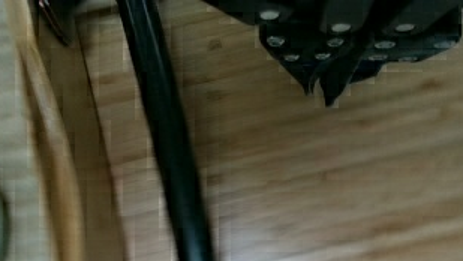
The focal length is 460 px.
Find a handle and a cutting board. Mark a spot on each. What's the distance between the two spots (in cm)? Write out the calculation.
Handle: at (170, 173), depth ≈ 24.6 cm
Cutting board: at (370, 209), depth ≈ 31.2 cm
Gap in the image plane ≈ 12.9 cm
Depth gap = 31.2 - 24.6 = 6.6 cm
Straight-line distance = √(gap in the image plane² + depth gap²) = √(12.9² + 6.6²) = 14.5 cm
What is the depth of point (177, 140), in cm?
25.2
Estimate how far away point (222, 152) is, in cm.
32.1
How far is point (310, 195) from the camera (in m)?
0.32
